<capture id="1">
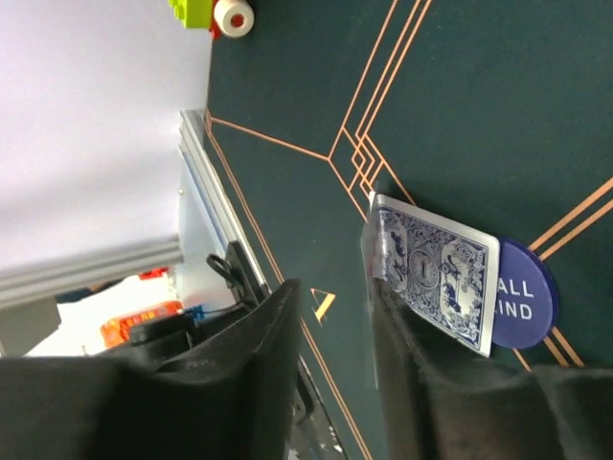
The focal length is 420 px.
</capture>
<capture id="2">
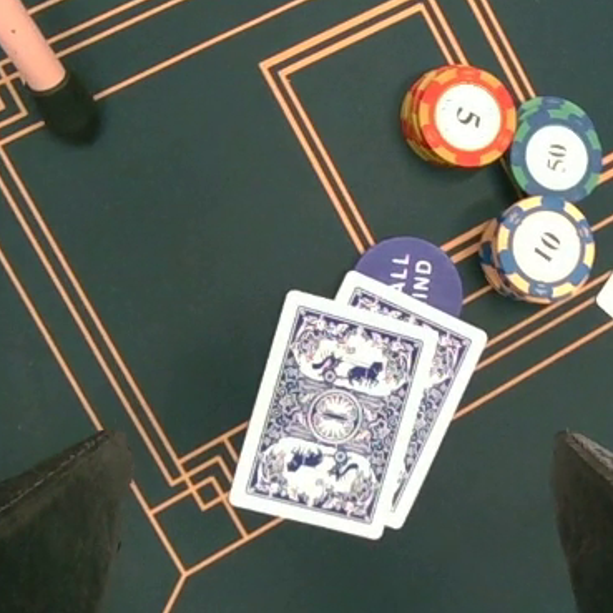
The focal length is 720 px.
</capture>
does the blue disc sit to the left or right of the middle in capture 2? right
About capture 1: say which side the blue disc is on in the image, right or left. right
